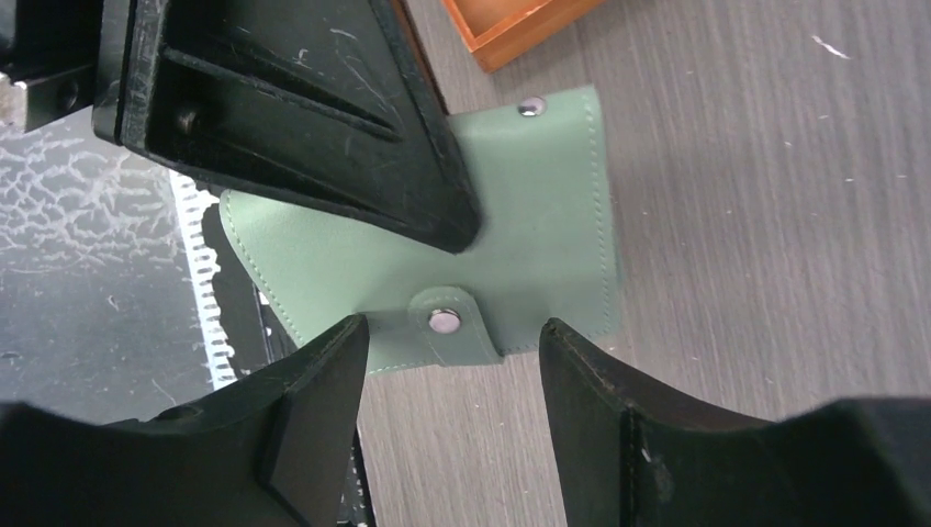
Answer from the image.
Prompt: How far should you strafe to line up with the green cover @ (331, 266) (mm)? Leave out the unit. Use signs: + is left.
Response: 34

